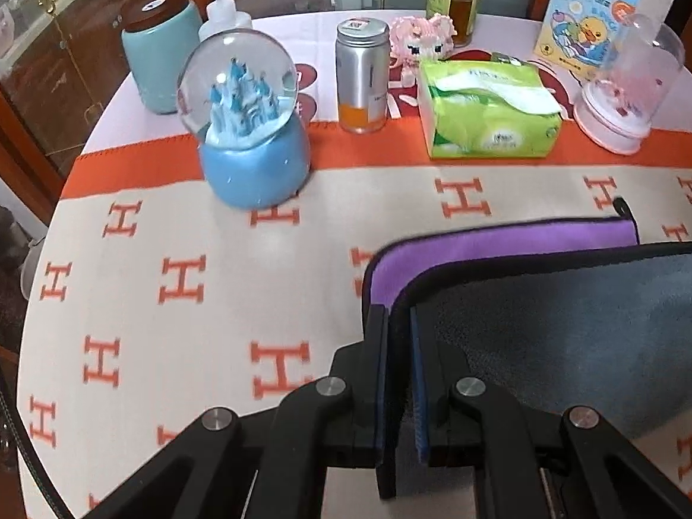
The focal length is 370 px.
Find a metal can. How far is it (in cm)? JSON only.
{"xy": [361, 82], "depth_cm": 33.3}
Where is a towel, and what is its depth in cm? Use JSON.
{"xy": [589, 320], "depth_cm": 14.7}
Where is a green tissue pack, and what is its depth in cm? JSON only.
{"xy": [483, 113], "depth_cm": 32.4}
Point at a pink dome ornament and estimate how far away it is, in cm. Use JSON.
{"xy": [626, 82], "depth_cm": 33.8}
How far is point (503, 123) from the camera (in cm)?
32.7
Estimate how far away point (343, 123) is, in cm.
37.6
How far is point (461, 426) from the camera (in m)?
0.068
